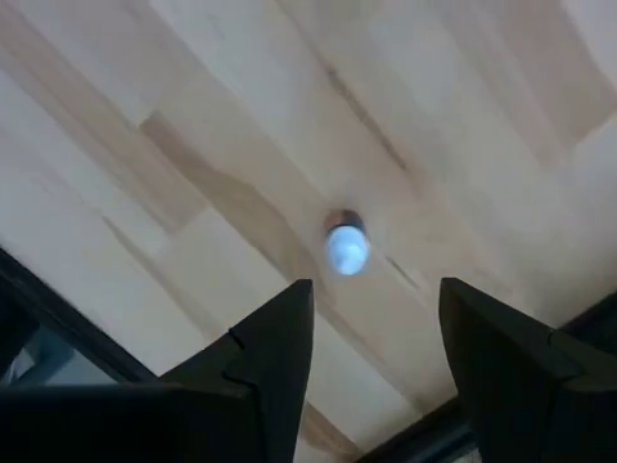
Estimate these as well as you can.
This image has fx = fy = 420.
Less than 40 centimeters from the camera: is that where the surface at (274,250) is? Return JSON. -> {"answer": true}
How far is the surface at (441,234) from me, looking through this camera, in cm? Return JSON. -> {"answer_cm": 20.8}
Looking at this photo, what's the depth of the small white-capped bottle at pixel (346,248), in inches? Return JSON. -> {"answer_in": 7.0}
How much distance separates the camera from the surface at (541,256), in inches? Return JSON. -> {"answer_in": 8.2}
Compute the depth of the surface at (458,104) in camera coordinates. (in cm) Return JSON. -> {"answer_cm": 18.6}
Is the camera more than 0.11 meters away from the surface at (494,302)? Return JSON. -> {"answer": false}
